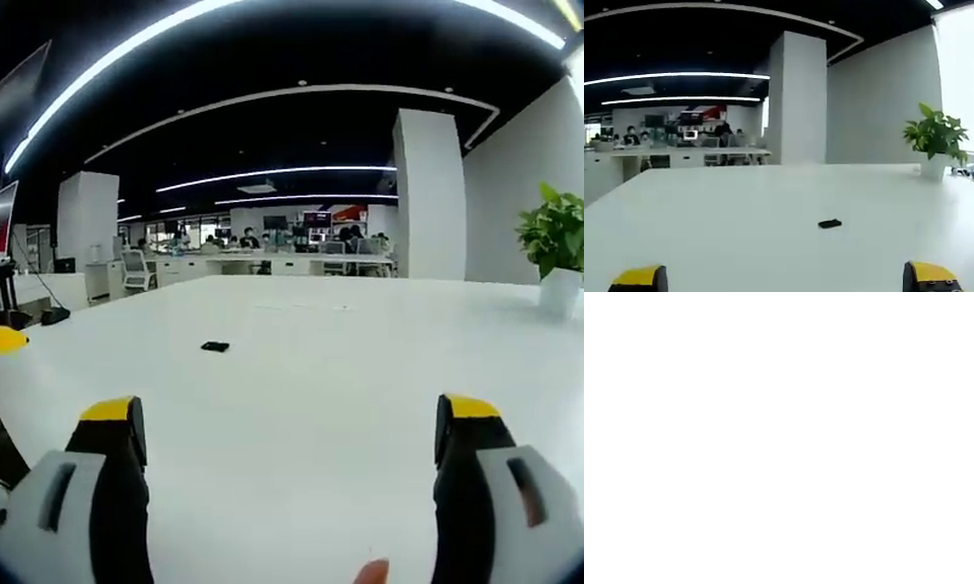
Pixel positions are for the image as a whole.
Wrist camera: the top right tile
Operator: If you stretched a string from the plastic buckle @ <830, 223> straight to the large white table @ <748, 248>, how long would it be?
1: 0.3 ft 2: 0.6 ft
Robot: 2
Operator: Work out how far the spot at pixel <777, 260> is from the camera's viewpoint.
1: 1.2 ft 2: 0.8 ft 3: 0.4 ft 4: 0.6 ft
Robot: 2
Operator: the depth at the white pillar @ <797, 97>?
1: 10.5 ft 2: 16.7 ft
Robot: 1
Operator: hey which is further back, the spot at pixel <881, 120> or the plastic buckle @ <830, 223>
1: the plastic buckle @ <830, 223> 2: the spot at pixel <881, 120>
Robot: 2
